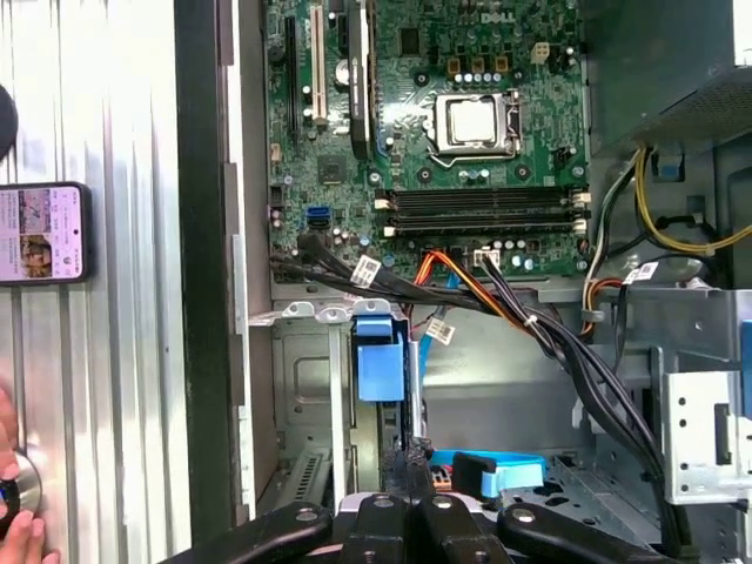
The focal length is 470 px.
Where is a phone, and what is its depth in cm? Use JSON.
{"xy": [41, 233], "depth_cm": 36.3}
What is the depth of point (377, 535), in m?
0.096
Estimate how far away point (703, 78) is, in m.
0.240
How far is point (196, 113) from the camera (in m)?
0.200
